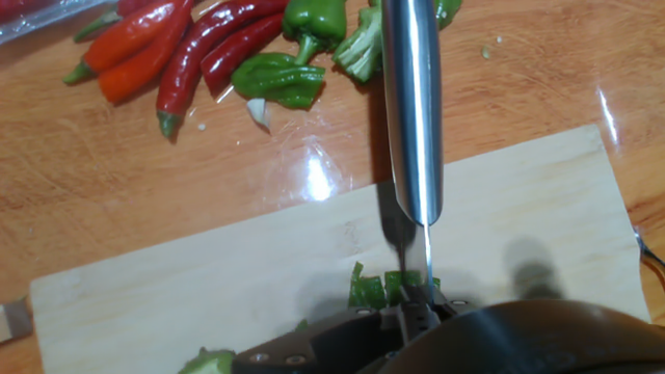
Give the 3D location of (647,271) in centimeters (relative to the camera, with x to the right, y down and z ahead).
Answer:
(18.3, 4.9, 27.9)

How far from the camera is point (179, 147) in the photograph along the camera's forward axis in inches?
11.22

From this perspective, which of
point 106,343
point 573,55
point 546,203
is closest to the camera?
point 106,343

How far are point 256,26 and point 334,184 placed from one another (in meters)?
0.106

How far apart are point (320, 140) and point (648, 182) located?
203 mm

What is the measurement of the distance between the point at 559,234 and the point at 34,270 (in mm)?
304

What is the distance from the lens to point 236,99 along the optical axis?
0.290 metres

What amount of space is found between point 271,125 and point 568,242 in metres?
0.187

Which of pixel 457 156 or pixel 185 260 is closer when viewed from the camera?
pixel 185 260

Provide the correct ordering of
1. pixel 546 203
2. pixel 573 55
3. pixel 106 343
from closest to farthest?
1. pixel 106 343
2. pixel 546 203
3. pixel 573 55

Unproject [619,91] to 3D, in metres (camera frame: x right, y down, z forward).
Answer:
(0.177, -0.061, 0.297)

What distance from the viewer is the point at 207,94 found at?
0.950ft

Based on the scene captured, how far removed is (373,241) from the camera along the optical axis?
0.265m

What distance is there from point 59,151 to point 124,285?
94 millimetres

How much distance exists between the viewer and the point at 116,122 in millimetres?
286

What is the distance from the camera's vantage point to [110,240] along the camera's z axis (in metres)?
0.277

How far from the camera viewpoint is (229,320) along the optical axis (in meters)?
0.256

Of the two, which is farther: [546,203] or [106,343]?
[546,203]

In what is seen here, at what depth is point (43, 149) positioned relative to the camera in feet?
0.926

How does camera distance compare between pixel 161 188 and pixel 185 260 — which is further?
pixel 161 188

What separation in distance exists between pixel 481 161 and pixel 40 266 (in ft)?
0.870

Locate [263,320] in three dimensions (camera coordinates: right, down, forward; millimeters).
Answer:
(-41, 72, 257)

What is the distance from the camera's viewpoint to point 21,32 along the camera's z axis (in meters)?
0.268
